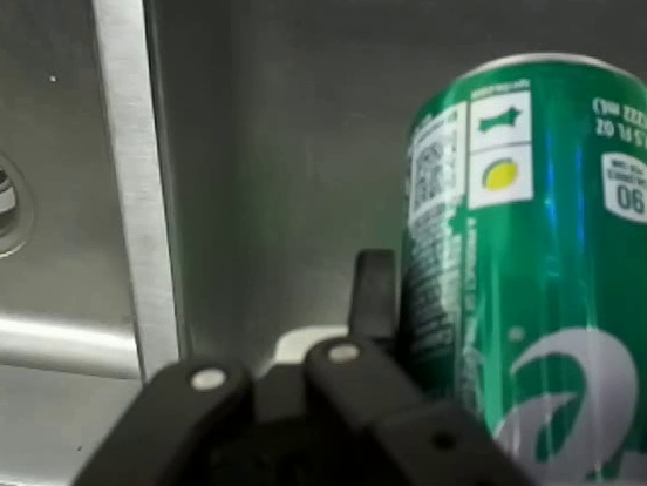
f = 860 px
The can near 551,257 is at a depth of 0.137 m.
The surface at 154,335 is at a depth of 0.461 m.
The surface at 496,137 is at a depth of 0.151 m.
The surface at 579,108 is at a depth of 0.149 m.
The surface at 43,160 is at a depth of 0.575 m.
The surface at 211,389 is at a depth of 0.117 m.
